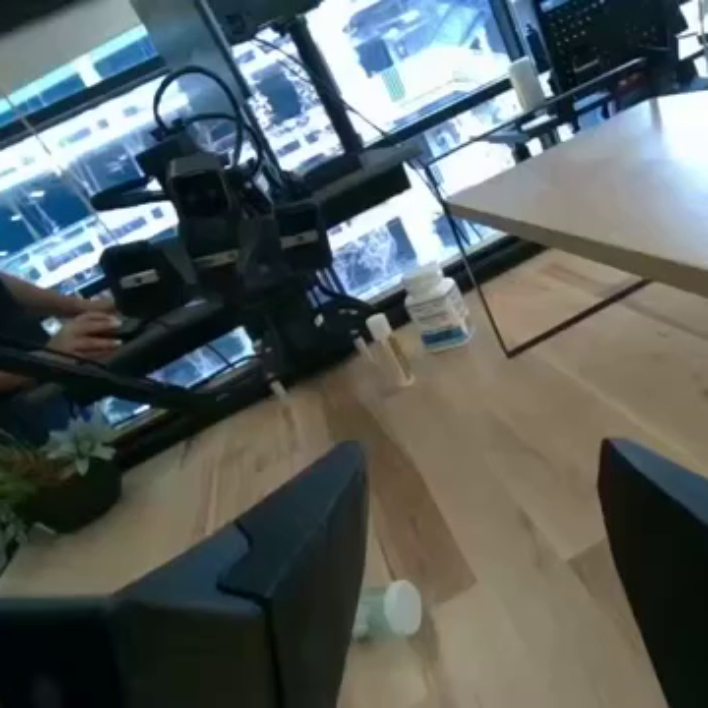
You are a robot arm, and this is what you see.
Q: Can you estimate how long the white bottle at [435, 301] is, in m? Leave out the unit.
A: 0.085
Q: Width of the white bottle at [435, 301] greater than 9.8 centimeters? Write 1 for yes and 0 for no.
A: 0
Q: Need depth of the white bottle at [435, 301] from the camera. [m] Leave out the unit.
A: 0.614
